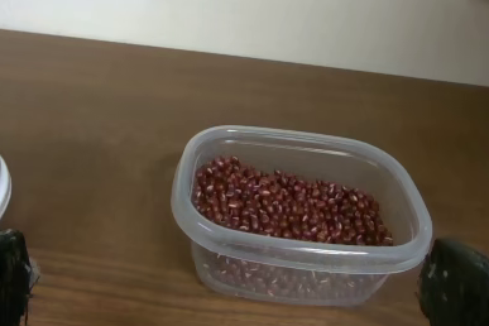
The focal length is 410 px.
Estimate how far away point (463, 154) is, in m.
0.463
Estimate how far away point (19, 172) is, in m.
0.353
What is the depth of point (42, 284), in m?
0.265
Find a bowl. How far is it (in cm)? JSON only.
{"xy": [264, 268], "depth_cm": 24.1}
